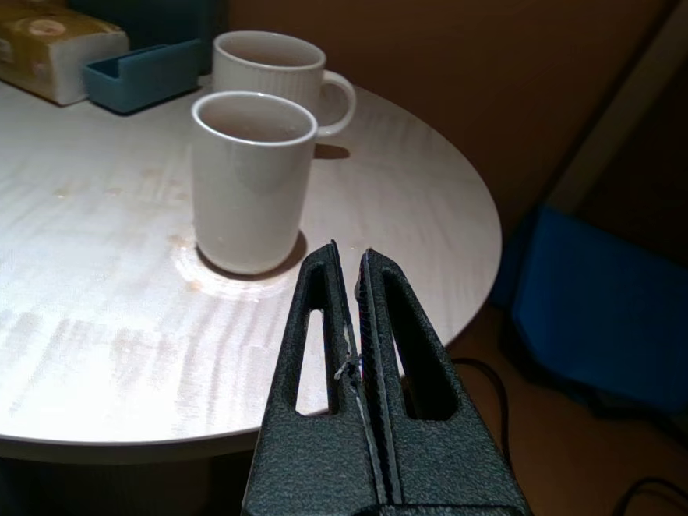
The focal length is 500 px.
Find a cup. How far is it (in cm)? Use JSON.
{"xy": [251, 184], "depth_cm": 27.6}
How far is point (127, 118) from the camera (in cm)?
49.3
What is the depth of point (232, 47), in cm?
43.7
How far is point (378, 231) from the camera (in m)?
0.401
